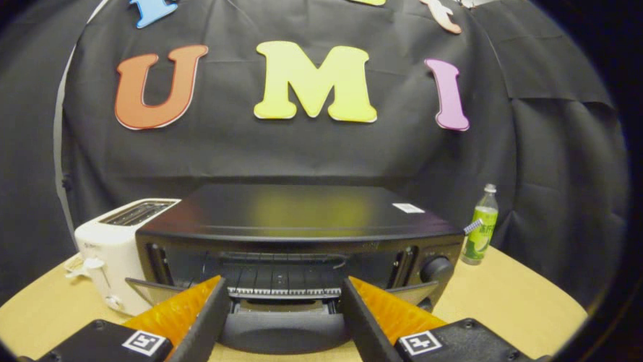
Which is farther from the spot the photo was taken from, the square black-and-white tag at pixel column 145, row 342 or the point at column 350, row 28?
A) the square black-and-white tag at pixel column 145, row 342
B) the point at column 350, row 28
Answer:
B)
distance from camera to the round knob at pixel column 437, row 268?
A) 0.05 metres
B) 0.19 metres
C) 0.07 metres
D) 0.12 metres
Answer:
B)
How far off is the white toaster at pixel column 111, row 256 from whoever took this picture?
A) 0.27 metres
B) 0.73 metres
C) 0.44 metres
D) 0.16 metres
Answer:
D)
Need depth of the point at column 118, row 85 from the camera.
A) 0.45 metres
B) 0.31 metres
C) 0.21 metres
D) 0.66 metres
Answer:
A)
